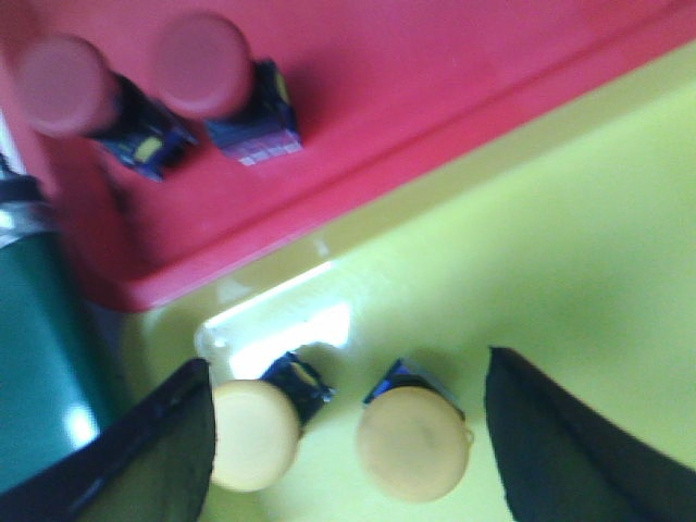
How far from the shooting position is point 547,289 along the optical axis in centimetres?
25.2

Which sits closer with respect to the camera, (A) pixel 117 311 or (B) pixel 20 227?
(B) pixel 20 227

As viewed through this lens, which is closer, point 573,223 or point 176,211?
point 573,223

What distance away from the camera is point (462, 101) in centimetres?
26.0

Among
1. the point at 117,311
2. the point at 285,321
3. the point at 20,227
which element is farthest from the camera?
the point at 285,321

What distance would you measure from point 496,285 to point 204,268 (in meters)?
0.136

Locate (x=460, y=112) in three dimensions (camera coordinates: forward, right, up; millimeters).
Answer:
(260, 56, 66)

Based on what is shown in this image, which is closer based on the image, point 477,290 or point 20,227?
point 20,227

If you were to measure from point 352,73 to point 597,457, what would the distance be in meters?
0.230

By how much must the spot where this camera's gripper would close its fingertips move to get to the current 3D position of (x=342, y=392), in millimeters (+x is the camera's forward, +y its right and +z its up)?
(144, -4, -38)

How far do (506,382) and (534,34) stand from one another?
0.211m

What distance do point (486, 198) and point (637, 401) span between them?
11.4 cm

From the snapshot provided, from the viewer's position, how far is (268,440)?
0.608ft

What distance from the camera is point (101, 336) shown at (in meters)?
0.221

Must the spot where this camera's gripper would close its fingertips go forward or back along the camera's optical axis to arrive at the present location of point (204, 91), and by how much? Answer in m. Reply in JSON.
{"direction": "forward", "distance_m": 0.077}

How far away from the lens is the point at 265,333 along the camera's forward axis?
267 millimetres

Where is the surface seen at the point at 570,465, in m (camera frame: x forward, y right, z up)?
(0.077, 0.032, -0.031)

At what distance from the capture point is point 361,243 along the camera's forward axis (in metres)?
0.262

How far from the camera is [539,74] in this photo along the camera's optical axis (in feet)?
0.836

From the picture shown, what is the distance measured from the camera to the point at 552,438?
83 mm

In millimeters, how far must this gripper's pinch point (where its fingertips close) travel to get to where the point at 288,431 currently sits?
80

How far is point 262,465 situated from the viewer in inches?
7.31

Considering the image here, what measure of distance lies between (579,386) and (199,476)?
0.199 m

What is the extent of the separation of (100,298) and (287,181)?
10.2cm

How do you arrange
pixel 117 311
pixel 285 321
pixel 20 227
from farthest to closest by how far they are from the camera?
pixel 285 321 → pixel 117 311 → pixel 20 227

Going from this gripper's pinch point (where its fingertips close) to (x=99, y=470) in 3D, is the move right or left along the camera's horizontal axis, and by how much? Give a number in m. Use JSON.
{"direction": "left", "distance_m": 0.036}

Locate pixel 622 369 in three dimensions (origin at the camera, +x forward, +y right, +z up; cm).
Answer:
(24.5, 12.6, -5.5)
